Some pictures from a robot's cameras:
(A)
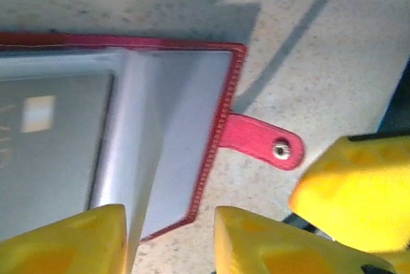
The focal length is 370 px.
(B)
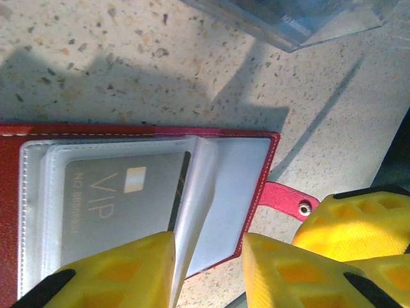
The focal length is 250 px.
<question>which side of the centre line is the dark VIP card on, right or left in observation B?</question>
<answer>left</answer>
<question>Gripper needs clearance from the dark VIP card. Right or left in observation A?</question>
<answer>right</answer>
